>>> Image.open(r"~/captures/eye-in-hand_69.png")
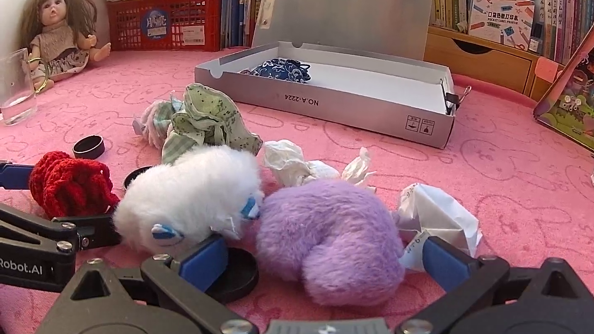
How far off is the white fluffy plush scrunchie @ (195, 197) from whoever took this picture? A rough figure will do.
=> around 13 centimeters
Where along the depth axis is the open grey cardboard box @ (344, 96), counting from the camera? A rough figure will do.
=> around 29 centimeters
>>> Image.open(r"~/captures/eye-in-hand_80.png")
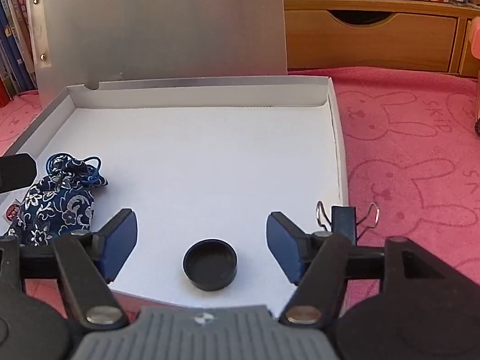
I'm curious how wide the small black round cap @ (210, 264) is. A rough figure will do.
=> around 3 centimeters
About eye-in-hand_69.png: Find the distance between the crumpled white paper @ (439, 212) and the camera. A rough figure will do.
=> around 15 centimeters
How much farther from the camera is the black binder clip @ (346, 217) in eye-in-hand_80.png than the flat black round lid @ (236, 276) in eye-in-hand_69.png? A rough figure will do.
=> 4 centimeters
